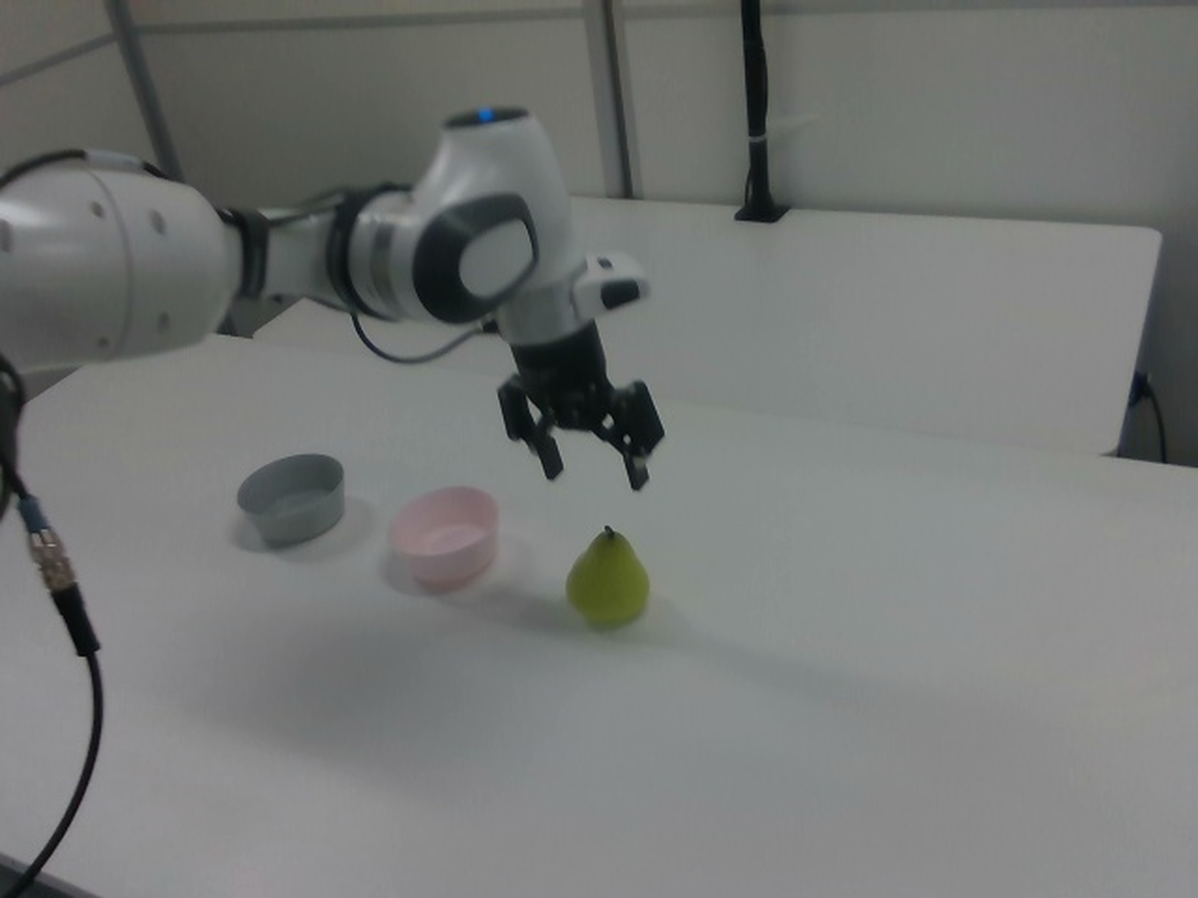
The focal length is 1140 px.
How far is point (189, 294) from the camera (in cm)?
64.0
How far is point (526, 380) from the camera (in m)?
0.945
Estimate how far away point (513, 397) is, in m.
1.007
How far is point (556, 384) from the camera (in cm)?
93.3
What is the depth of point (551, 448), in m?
1.040
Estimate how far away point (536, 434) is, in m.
1.016
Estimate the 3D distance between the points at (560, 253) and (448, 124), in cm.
12.8
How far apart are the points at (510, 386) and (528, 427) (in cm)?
5.0
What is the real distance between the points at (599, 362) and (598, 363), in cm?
0.4
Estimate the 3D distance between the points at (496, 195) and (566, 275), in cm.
9.6
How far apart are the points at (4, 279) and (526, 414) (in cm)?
52.3
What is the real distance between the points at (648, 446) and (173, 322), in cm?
42.8
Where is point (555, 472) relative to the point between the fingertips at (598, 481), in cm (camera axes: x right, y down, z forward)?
-4.0, -0.8, 1.8
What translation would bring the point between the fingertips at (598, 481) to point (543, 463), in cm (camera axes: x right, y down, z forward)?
-4.9, -1.7, 0.5
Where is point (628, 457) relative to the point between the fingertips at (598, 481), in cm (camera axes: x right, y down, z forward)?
2.6, -2.2, -5.7
